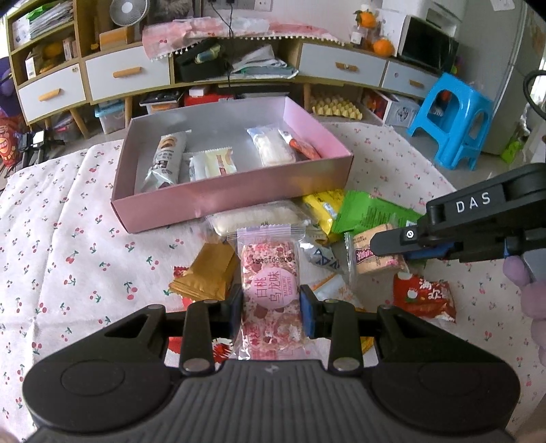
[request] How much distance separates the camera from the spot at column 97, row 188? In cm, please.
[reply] 27.3 cm
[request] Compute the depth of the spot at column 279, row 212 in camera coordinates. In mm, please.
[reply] 250 mm
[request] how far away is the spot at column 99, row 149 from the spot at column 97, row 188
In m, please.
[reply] 0.106 m
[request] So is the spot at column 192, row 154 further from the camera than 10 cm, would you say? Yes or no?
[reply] yes
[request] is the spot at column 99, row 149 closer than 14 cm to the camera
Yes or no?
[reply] no
